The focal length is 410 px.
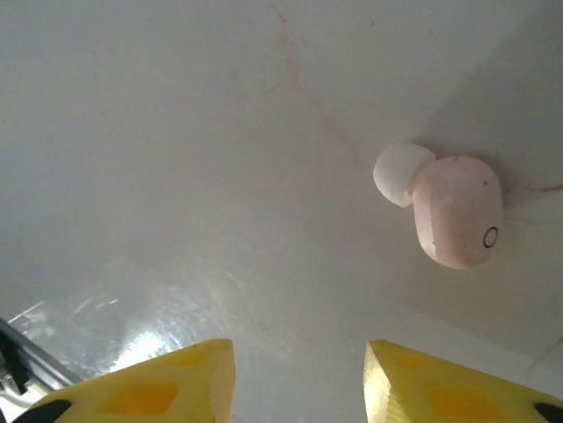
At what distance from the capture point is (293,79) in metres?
0.089

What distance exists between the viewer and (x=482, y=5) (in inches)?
2.53

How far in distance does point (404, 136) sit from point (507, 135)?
0.019m

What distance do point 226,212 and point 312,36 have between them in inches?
2.23

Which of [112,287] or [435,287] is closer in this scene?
[435,287]

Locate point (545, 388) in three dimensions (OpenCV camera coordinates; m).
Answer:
(0.060, 0.040, 0.089)

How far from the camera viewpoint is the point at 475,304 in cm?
8.9

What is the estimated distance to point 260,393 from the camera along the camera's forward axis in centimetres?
15.7

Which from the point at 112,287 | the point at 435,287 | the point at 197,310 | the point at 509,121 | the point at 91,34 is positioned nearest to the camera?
the point at 509,121

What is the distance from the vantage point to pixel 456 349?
3.85 inches

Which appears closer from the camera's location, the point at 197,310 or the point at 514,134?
the point at 514,134

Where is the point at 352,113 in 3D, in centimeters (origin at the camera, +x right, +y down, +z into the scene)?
(1.5, -2.1, 8.5)

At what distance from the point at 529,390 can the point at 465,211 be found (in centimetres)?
3.2

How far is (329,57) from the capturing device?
8.2 centimetres

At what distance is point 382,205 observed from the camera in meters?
0.091

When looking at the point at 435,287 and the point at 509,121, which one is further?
the point at 435,287

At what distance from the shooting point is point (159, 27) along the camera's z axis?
0.102m

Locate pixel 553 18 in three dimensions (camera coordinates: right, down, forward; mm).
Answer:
(42, -30, 60)

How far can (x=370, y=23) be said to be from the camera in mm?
75

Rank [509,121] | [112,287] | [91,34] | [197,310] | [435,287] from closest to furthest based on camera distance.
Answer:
[509,121] < [435,287] < [91,34] < [197,310] < [112,287]

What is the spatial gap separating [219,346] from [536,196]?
69 millimetres

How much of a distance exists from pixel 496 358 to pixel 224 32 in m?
0.099

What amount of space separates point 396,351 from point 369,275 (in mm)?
23
